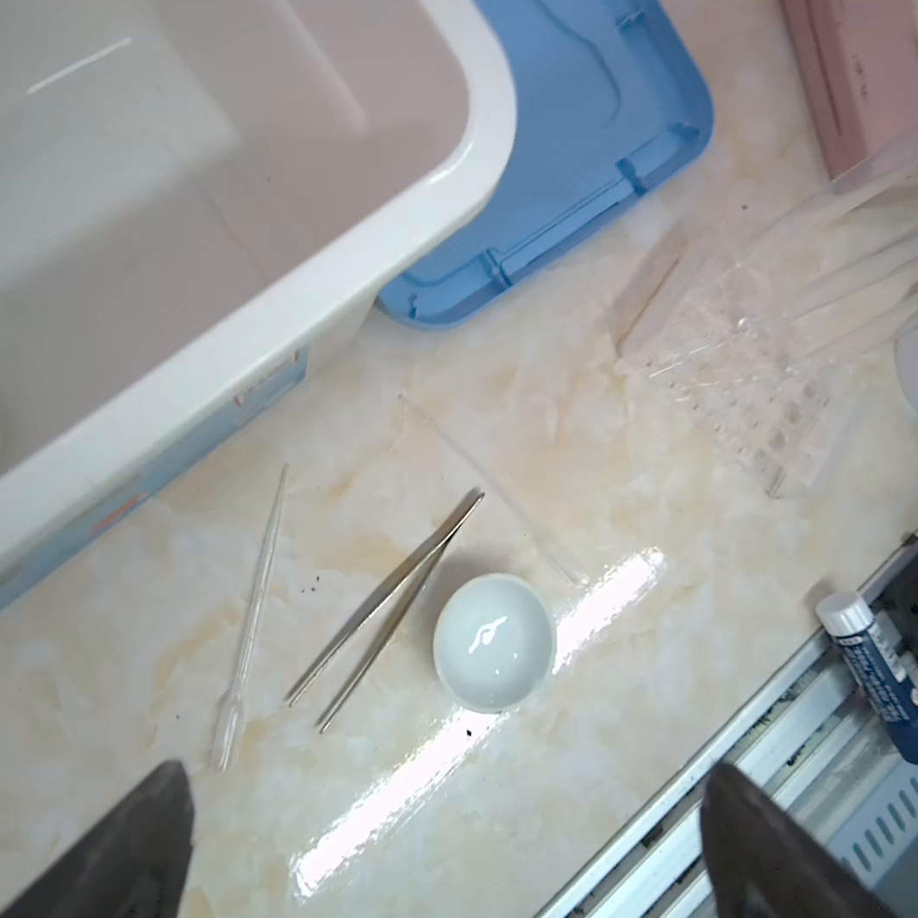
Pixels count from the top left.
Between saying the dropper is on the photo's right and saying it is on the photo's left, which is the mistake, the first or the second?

the first

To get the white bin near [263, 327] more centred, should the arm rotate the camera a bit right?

no

